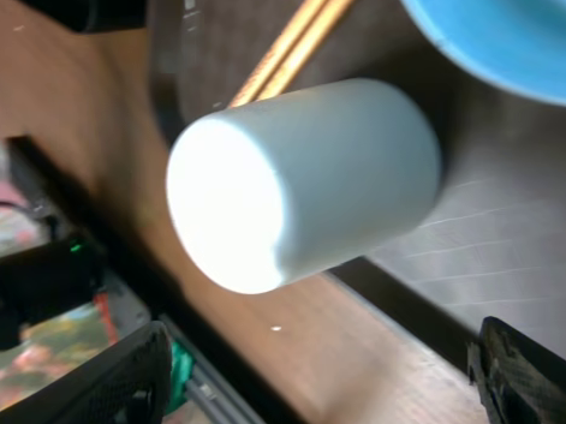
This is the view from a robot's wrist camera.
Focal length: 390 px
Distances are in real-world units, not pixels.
Between point (289, 111) and point (546, 28), how far is it?
Answer:
Close to 3.3 in.
Relative to point (546, 28), how far back does point (352, 332) sit?
Answer:
3.8 in, approximately.
Depth-wise, point (91, 70) or point (441, 386): which comes first?
Answer:
I'd say point (441, 386).
What's the z-distance of point (289, 111) from the camera?
Answer:
Depth: 4.9 in.
